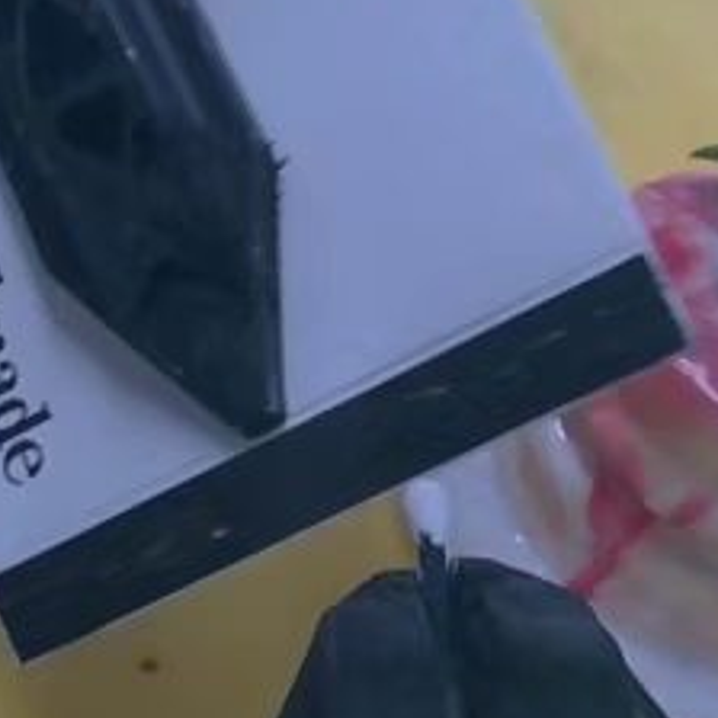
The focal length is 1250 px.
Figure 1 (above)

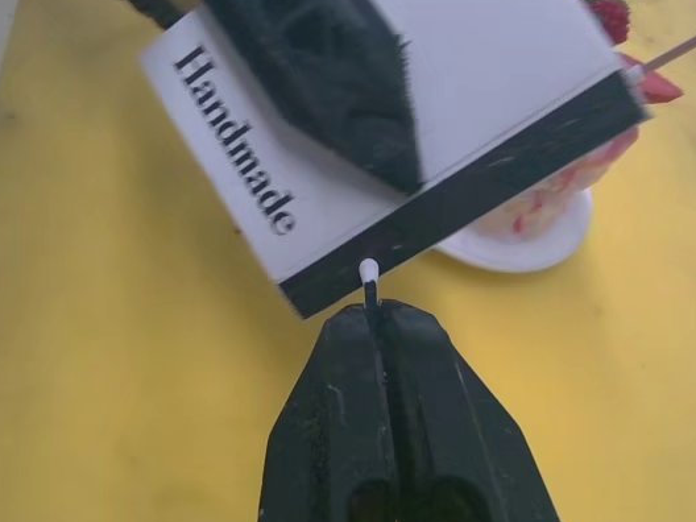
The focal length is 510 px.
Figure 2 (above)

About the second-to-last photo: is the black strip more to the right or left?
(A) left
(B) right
(B) right
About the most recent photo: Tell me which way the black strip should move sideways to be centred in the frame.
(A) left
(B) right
(A) left
